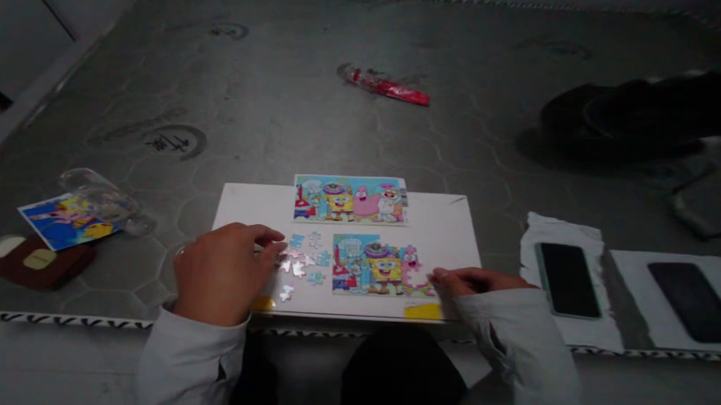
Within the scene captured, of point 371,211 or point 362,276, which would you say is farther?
point 371,211

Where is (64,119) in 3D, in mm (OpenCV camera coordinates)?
(-657, -251, 533)

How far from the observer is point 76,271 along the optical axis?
349mm

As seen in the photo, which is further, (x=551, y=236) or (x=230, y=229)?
(x=551, y=236)

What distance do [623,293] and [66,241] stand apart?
0.925 metres

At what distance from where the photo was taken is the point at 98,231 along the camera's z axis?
383 millimetres

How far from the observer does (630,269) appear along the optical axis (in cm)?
55.8

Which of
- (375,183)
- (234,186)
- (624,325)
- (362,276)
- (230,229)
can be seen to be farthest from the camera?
(624,325)

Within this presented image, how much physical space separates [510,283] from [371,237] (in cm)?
15.6

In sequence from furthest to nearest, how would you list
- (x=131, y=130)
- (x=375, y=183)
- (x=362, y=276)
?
(x=131, y=130)
(x=375, y=183)
(x=362, y=276)

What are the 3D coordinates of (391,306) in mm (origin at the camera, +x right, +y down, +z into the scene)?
(35, 160, 312)

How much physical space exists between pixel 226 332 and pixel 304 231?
0.193 meters

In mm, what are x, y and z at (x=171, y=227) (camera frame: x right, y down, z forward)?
(-335, 56, 431)

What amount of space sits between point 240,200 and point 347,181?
0.154m

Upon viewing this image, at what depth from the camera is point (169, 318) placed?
164 mm

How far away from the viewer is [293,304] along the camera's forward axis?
0.290 m

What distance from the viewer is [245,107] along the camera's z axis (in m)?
0.670

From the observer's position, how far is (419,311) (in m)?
0.315

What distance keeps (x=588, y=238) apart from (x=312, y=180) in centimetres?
51.6

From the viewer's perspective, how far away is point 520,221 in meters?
0.591

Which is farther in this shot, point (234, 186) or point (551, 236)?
point (551, 236)

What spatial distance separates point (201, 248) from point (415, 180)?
0.489m

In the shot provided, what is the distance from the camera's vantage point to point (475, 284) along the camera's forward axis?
12.34 inches
